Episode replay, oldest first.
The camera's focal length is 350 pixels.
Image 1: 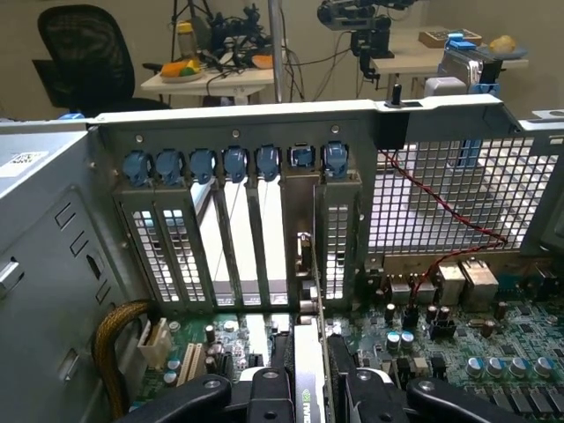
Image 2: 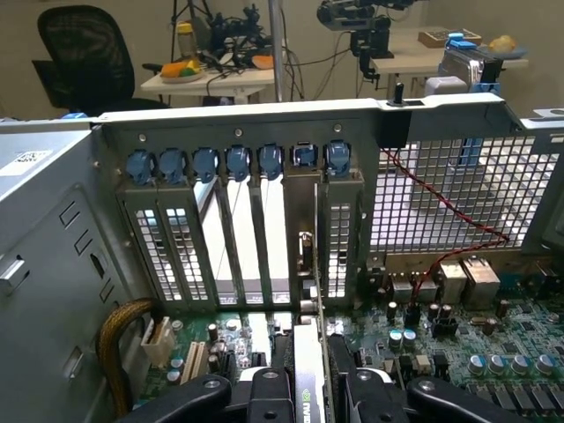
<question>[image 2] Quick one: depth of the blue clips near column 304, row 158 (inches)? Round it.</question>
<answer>8</answer>
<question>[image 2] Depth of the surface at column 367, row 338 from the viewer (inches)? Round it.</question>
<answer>9</answer>
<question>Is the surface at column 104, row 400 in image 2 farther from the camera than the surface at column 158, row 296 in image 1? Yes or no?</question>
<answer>No</answer>
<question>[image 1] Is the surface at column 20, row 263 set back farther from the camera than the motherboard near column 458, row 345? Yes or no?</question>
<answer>No</answer>
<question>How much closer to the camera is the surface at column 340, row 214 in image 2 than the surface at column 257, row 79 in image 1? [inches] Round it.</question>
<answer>50</answer>
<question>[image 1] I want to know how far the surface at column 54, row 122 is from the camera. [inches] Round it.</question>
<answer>8</answer>
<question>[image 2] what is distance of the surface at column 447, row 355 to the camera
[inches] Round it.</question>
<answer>9</answer>
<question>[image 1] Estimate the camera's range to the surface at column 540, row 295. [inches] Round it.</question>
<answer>10</answer>
